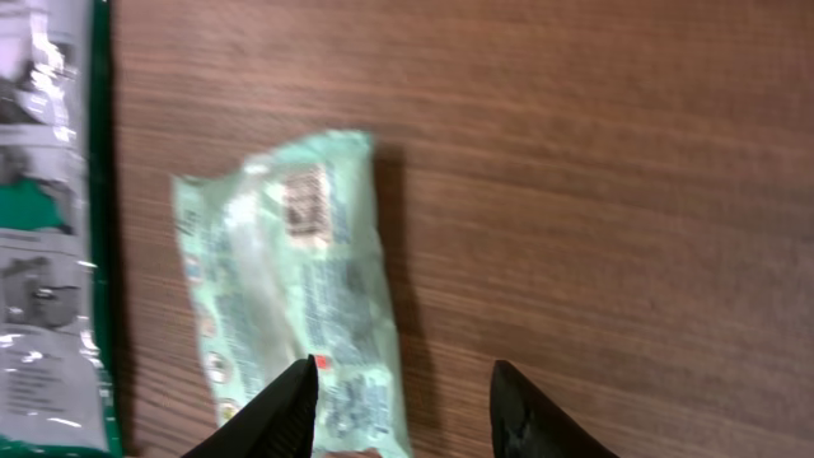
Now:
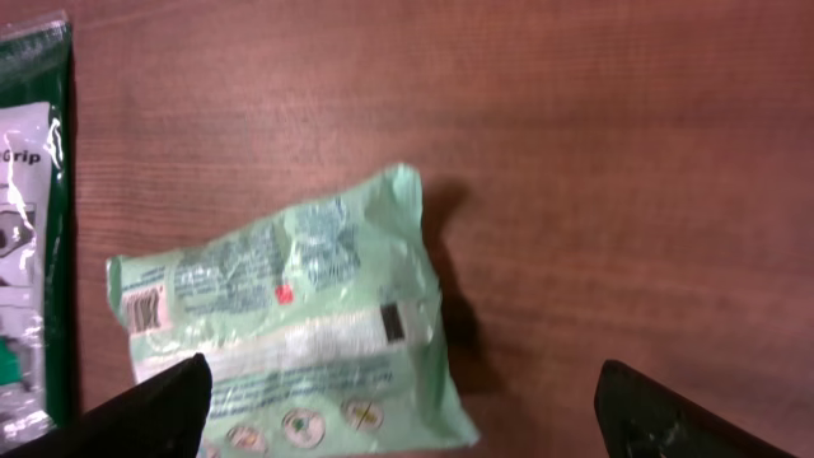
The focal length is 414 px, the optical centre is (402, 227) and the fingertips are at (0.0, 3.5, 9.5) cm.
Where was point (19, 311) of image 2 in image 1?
[57, 151]
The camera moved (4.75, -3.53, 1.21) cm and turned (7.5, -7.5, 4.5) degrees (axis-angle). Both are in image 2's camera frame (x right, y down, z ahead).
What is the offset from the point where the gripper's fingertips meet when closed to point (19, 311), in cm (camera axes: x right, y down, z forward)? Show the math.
Match in image 1: (57, 151)
Lens distortion: small
Corrected for the turn = (57, 151) rotated by (-7.5, 7.5, -4.5) degrees = (141, 233)
Parallax in x = 141 - 19 = 122 px
Pixels from centre = 141 - 402 = -261 px
Depth = (focal length × move right - pixels from centre × move ahead) / parallax = (414 × 4.75 - (-261) × 1.21) / 122 = (1966.5 - (-315.81)) / 122 = 2282.31 / 122 = 18.7 cm
Right of the camera ≈ -17.5 cm
Down from the camera ≈ 3.8 cm
Offset = (right, down, depth) - fingertips = (-17.5, 3.8, 18.7) - (0.0, 3.5, 9.5) = (-17.5, 0.3, 9.2) cm
Between the fingers? no
